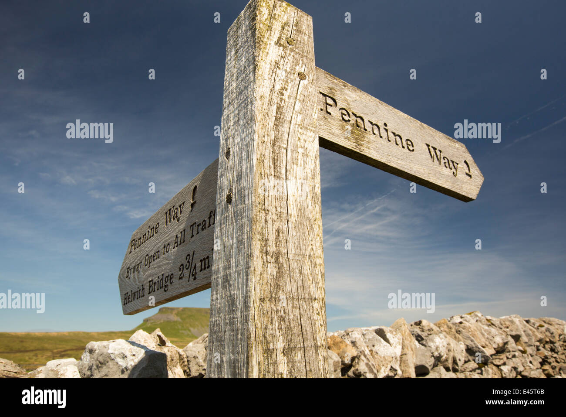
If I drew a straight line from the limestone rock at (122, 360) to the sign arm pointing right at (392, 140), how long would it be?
around 120.0 cm
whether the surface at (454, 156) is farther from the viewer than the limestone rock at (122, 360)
no
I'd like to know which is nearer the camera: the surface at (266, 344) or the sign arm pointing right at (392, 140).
the surface at (266, 344)
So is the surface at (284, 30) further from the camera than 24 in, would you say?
yes
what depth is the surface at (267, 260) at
around 65.1 cm
